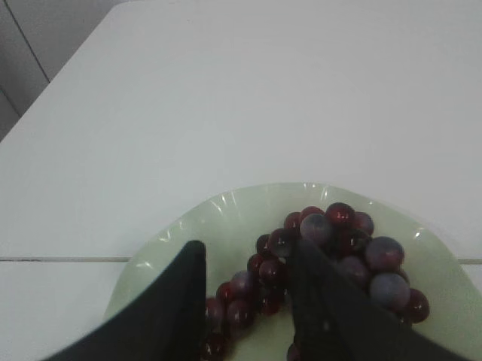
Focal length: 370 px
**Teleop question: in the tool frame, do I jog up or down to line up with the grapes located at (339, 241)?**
It's down in the gripper's frame.

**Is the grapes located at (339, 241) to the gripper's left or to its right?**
Right!

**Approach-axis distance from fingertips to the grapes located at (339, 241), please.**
89 mm from the fingertips.

